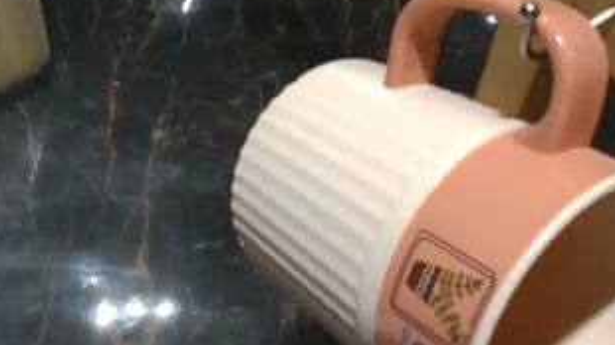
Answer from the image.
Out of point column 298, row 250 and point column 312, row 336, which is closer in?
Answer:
Point column 298, row 250
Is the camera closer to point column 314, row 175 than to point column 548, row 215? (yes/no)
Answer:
No
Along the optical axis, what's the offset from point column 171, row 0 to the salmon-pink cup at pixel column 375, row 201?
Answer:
-0.329 meters
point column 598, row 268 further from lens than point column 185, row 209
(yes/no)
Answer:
No
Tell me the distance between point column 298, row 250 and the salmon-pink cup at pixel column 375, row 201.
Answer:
0.027 meters
